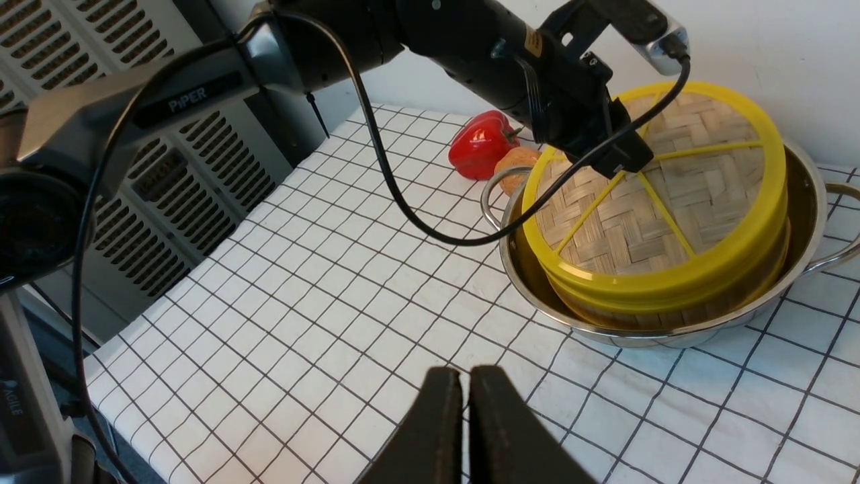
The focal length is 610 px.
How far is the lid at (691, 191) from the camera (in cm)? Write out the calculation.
Physical size: about 20.5 cm
Opposite edges: (580, 280), (774, 126)
Size in the image = sqrt((774 - 580)^2 + (280 - 126)^2) = 248 px
Distance = focal length * physical size / size in the image = 610 * 20.5 / 248 = 50.4 cm
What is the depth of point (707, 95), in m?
0.551
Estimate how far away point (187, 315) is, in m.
0.857
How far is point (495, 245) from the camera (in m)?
0.715
